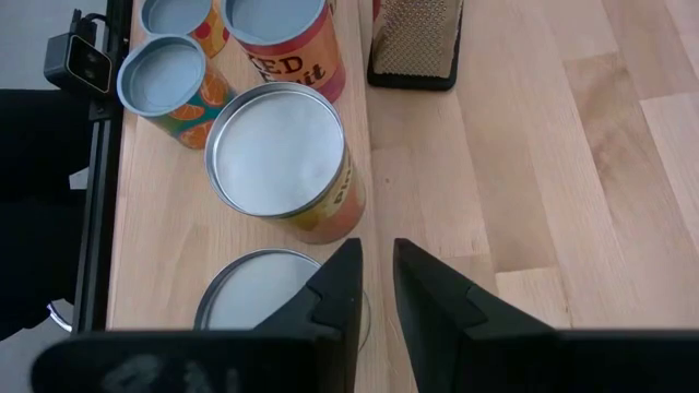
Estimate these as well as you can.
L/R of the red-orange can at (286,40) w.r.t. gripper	Left
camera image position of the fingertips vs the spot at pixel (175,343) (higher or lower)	Higher
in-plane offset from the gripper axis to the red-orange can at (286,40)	Left by 4.6 cm, up by 6.8 cm
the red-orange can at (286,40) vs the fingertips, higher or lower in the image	Higher
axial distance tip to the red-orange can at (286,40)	11.9 cm
